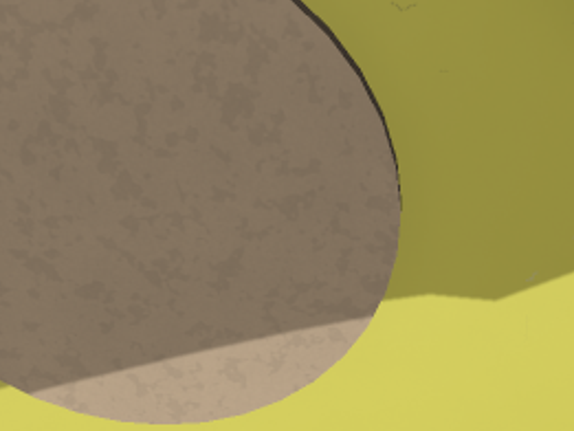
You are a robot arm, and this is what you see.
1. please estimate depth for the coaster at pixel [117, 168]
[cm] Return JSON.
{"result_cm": 15.8}
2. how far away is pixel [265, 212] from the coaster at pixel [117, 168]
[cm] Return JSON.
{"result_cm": 2.5}
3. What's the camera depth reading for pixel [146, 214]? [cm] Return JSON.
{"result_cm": 16.1}
